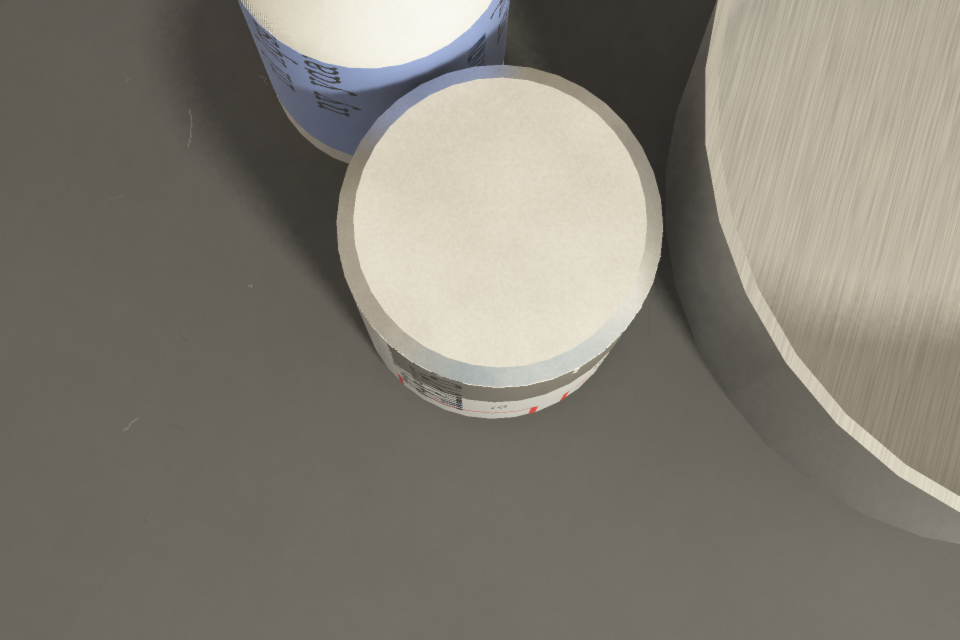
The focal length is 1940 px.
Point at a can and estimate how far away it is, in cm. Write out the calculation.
Position in the image: (498, 237)
Endpoints: (361, 140), (624, 330)
Size in pixels = sqrt((624 - 361)^2 + (330 - 140)^2) = 324 px
Actual size ≈ 7.4 cm
Distance from the camera = focal length * actual size / size in pixels = 1940 * 7.4 / 324 = 44.3 cm
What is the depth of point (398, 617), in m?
0.535
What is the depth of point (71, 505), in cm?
53.8
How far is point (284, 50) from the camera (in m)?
0.442
